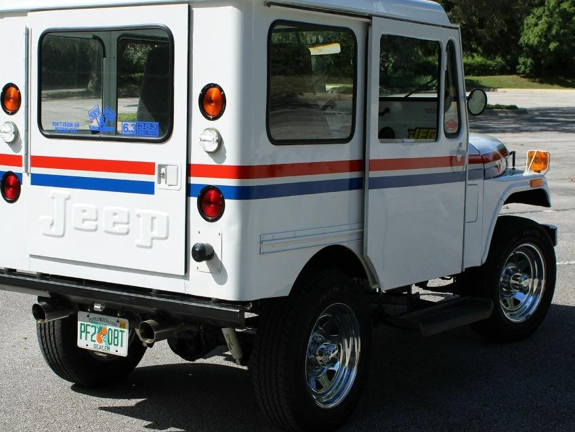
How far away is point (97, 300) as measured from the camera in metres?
4.99

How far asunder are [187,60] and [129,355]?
7.41 feet

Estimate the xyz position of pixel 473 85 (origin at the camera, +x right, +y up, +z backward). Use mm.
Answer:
(10607, 7444, -53138)

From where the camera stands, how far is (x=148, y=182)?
490 centimetres

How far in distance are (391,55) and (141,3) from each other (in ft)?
5.22

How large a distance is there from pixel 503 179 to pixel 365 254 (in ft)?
6.06

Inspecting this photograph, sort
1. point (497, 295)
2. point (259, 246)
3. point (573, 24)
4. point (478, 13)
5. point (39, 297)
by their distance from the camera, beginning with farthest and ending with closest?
point (573, 24)
point (478, 13)
point (497, 295)
point (39, 297)
point (259, 246)

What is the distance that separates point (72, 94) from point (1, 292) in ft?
12.2

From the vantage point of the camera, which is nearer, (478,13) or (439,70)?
(439,70)

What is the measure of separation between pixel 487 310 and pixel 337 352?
1547mm

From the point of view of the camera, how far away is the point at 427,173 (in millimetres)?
5926

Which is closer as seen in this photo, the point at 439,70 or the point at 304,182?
the point at 304,182

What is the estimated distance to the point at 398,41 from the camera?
5.66m

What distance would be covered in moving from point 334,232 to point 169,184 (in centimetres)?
100

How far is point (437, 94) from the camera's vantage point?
605 cm

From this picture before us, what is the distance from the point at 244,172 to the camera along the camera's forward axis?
15.1ft

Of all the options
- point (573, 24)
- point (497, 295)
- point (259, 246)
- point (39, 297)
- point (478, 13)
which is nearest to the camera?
point (259, 246)

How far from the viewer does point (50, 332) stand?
5760 millimetres

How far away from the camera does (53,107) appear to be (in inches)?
208

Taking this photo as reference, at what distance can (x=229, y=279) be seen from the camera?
4.67 m

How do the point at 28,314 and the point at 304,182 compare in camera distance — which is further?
the point at 28,314

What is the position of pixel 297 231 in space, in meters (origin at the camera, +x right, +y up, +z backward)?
(0.05, -0.08, -4.95)

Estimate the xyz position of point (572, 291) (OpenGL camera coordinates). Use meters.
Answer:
(2.68, -0.71, -8.81)
